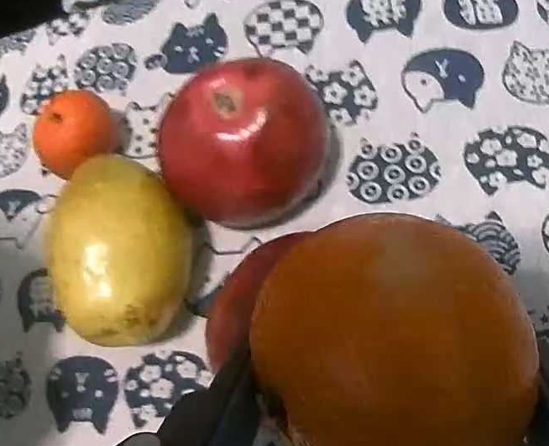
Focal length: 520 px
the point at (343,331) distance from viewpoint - 8 cm
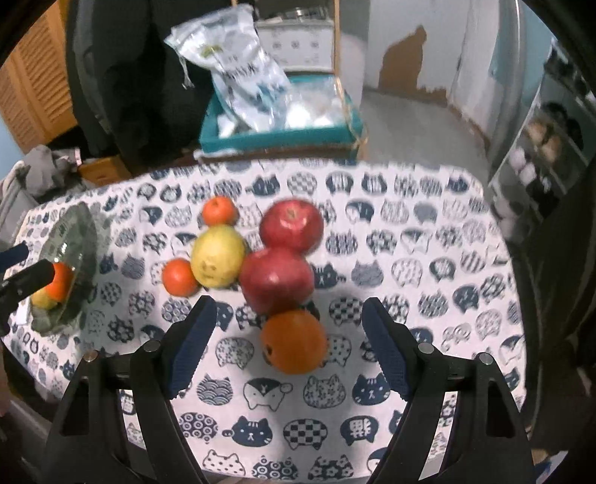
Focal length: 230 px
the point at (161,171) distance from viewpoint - 33 cm
